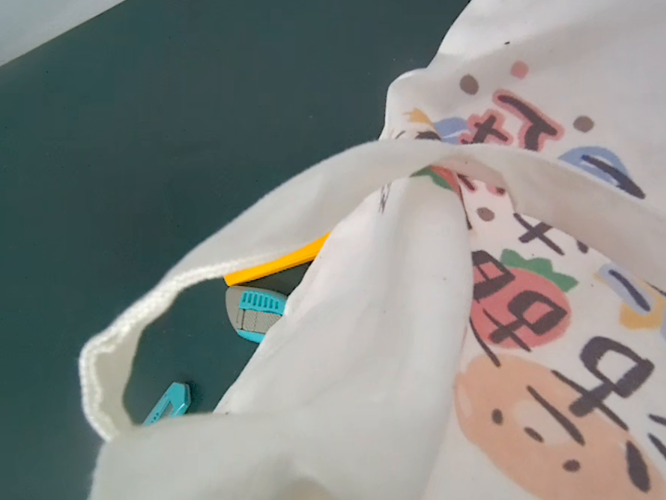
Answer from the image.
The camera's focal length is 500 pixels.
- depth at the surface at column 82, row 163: 537 mm.
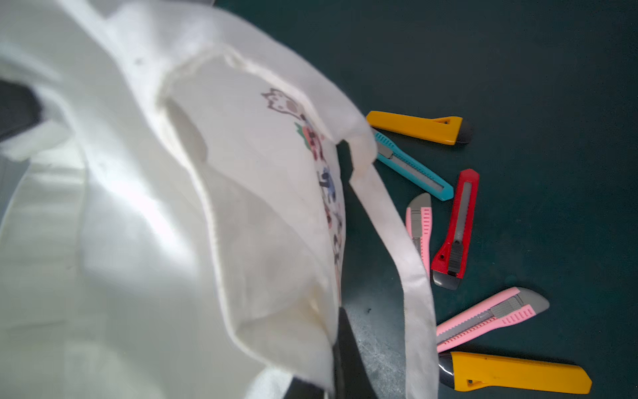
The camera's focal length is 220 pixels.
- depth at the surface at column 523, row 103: 313 mm.
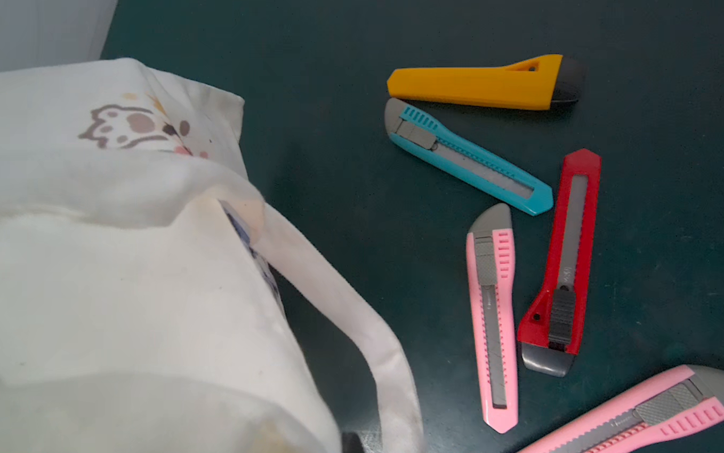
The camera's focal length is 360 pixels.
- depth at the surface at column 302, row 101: 394 mm.
